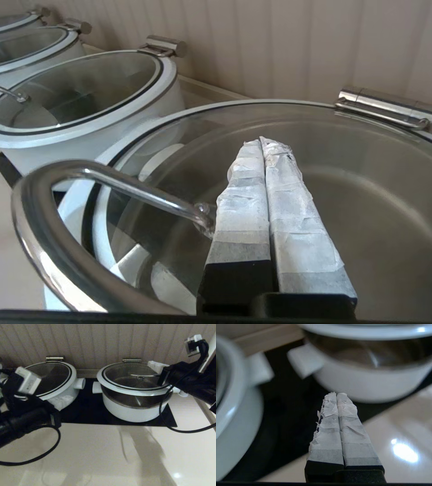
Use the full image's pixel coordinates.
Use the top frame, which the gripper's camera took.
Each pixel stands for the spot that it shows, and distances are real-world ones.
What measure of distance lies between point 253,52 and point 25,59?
524mm

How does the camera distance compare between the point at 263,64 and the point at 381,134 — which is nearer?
the point at 381,134

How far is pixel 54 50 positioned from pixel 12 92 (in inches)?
10.42

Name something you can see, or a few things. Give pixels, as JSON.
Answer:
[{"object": "steel handle", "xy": [53, 252]}, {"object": "glass", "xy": [377, 189]}]

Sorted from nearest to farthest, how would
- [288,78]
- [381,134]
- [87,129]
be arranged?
1. [381,134]
2. [87,129]
3. [288,78]

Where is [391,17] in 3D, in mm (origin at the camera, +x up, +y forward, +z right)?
(183, 342, 223)

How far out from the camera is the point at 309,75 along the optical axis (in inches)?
18.85

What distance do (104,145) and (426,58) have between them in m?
0.453

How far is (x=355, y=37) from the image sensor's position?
0.390 m

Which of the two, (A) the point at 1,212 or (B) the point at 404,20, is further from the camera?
(A) the point at 1,212

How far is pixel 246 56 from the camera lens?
22.26 inches

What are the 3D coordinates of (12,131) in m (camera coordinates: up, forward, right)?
(0.045, 0.437, -0.296)

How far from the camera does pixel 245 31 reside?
53.4 cm

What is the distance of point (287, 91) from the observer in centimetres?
53.1

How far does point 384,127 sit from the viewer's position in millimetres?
307

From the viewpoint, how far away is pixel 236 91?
0.642 metres

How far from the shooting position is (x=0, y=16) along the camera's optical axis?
1.224 metres

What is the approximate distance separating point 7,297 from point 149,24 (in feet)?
2.180
